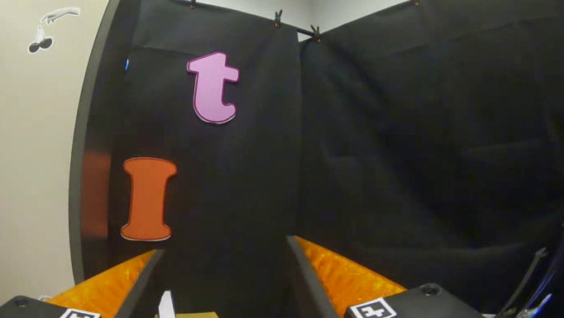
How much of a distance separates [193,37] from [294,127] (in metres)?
0.51

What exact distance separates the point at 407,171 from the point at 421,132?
0.14 metres

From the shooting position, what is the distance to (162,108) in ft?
2.29

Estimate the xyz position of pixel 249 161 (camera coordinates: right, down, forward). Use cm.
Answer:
(-10.6, 1.1, 85.4)

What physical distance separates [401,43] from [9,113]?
0.99 meters

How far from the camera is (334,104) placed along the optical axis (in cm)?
92.8

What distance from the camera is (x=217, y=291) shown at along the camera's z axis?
0.80 meters

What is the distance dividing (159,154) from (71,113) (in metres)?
0.47

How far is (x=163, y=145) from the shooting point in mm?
700

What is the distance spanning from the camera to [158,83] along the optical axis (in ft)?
2.26

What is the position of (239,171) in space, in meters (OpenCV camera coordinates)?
(-0.135, 0.048, 0.835)

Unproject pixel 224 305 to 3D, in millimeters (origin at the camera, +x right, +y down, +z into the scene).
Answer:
(-170, 618, 817)

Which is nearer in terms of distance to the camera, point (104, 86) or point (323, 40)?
point (104, 86)

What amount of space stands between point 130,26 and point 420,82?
0.81 m

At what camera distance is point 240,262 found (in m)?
0.84

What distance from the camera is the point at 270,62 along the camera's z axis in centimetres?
91.8

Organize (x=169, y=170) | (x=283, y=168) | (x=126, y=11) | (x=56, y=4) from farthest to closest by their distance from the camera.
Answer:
(x=283, y=168) → (x=169, y=170) → (x=126, y=11) → (x=56, y=4)

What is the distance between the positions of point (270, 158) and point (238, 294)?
578mm

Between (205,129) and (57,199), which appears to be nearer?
(57,199)

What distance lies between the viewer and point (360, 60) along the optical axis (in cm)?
85.5

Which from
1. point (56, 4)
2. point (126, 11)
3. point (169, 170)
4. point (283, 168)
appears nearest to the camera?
point (56, 4)

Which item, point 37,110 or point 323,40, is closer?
point 37,110

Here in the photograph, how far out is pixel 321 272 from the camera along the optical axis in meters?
0.11
